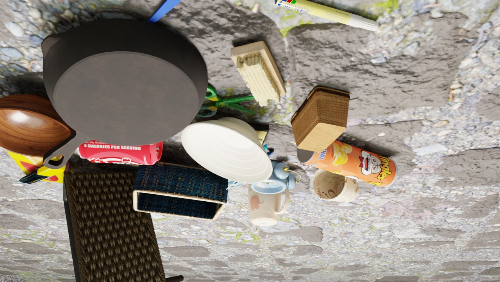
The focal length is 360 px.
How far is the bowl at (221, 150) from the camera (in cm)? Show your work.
Edge pixels: (183, 129), (272, 173)
Actual size parallel to the image plane ≈ 18.1 cm
Apparent size = sqrt((272 - 183)^2 + (173 - 129)^2) = 99 px
Distance from the camera = focal length * actual size / apparent size = 360 * 18.1 / 99 = 65.8 cm
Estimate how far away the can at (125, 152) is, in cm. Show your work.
Edge pixels: (78, 151), (161, 154)
Actual size parallel to the image plane ≈ 15.8 cm
Apparent size = sqrt((161 - 78)^2 + (154 - 151)^2) = 83 px
Distance from the camera = focal length * actual size / apparent size = 360 * 15.8 / 83 = 68.5 cm
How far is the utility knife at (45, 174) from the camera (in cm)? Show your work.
Edge pixels: (20, 182), (65, 166)
Actual size parallel to the image plane ≈ 10.4 cm
Apparent size = sqrt((65 - 20)^2 + (182 - 166)^2) = 48 px
Distance from the camera = focal length * actual size / apparent size = 360 * 10.4 / 48 = 78.0 cm
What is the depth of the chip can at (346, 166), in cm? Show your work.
Edge pixels: (298, 148), (396, 178)
Actual size parallel to the image plane ≈ 20.5 cm
Apparent size = sqrt((396 - 298)^2 + (178 - 148)^2) = 102 px
Distance from the camera = focal length * actual size / apparent size = 360 * 20.5 / 102 = 72.4 cm
